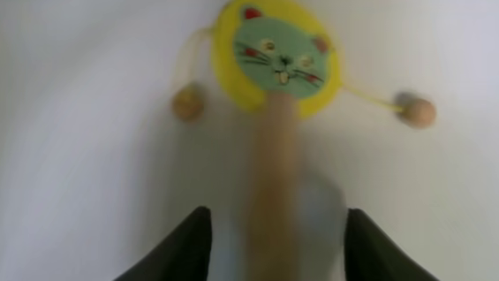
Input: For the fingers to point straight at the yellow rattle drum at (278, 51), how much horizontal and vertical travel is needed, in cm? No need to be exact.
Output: Right 1 centimeter; up 5 centimeters.
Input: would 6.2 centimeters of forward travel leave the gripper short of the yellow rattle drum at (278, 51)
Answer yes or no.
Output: No.
